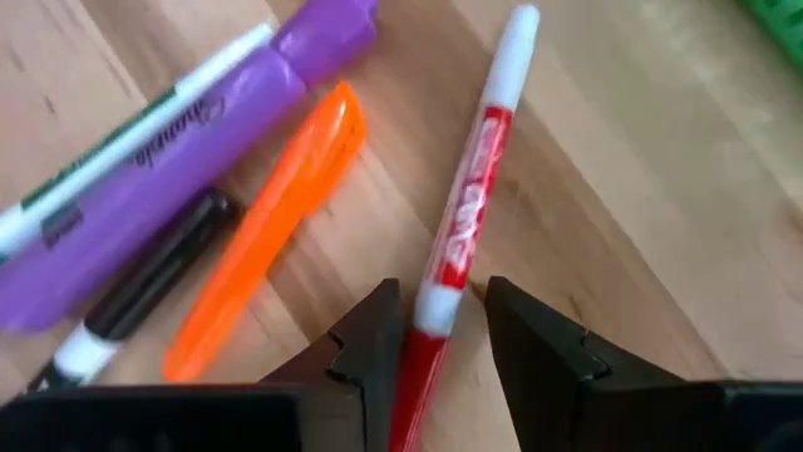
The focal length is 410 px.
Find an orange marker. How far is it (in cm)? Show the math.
Position in the image: (270, 226)
Endpoints: (166, 378), (358, 99)
Apparent size = √((358 - 166)² + (378 - 99)²) = 339 px
Actual size ≈ 8.4 cm
Distance from the camera = focal length × actual size / apparent size = 410 × 8.4 / 339 = 10.2 cm
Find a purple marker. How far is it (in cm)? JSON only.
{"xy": [190, 151], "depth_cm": 9.8}
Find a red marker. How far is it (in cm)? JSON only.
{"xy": [458, 239], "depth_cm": 9.9}
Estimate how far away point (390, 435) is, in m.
0.097
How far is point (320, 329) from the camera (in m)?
0.107
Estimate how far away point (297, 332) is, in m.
0.107
